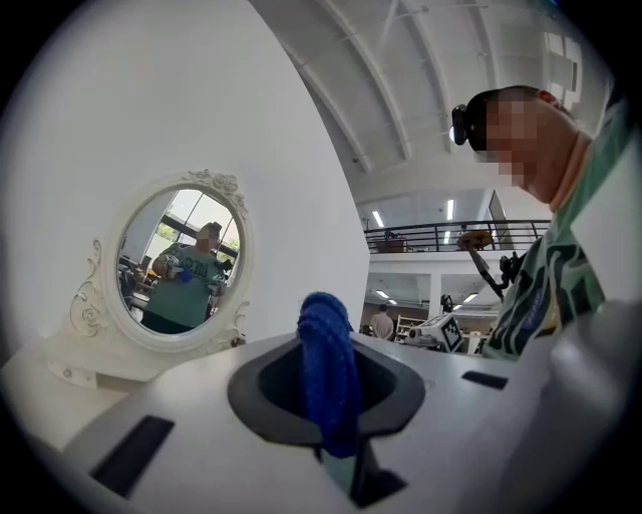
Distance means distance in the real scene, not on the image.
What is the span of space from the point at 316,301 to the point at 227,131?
84.6 cm

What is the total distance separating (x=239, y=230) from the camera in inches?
24.41

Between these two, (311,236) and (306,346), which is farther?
(311,236)

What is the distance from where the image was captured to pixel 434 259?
3.10 m

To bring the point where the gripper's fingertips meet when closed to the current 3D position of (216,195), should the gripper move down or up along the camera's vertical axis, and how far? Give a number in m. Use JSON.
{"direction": "up", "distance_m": 0.303}

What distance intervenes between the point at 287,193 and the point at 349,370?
89.0 cm

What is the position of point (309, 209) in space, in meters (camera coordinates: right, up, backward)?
(-0.077, 0.313, -0.985)

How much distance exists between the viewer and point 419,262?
3.27m

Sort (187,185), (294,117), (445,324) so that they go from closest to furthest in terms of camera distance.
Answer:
1. (445,324)
2. (187,185)
3. (294,117)

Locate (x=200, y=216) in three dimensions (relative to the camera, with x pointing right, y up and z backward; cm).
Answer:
(-47.9, 15.9, -50.3)

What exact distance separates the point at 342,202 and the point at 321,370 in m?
1.47

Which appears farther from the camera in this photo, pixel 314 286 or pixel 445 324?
pixel 314 286

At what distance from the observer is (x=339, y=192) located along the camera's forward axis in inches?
54.09

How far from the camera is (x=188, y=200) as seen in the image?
0.46 metres

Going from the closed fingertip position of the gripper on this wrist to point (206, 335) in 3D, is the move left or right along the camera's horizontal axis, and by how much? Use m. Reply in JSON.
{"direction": "left", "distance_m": 0.441}

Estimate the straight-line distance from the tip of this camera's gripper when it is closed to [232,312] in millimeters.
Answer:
600

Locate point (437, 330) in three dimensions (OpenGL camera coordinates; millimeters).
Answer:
(210, -134, -219)

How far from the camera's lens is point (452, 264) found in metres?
2.86

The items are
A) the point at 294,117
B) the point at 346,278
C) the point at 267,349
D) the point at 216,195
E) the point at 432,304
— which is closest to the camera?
the point at 267,349

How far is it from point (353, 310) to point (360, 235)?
864 mm

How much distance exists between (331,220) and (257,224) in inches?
27.03

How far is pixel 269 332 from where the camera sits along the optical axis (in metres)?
0.69

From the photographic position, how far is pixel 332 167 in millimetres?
1288

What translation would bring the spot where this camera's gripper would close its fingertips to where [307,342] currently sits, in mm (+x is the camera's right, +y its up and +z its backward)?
(-16, 1, 25)

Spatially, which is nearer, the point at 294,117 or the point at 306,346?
the point at 306,346

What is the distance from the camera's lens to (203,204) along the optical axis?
19.99 inches

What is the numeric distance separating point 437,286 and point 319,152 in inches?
136.54
